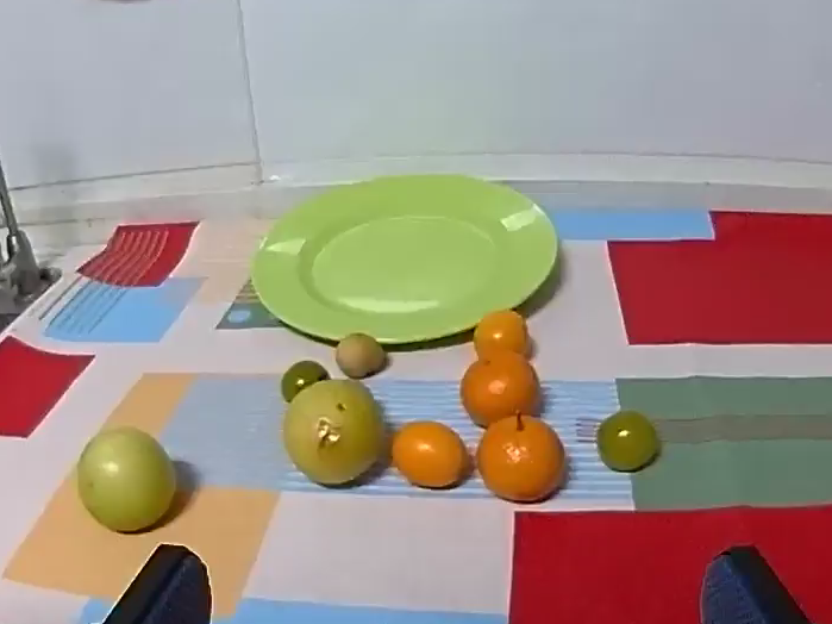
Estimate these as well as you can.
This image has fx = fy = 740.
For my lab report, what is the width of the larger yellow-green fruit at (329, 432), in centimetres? 4.9 cm
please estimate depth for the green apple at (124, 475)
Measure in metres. 0.312 m
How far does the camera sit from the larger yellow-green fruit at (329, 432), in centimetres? 33.1 cm
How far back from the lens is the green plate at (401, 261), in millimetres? 547 mm
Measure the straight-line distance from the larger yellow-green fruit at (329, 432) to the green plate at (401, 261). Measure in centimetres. 24.0 cm
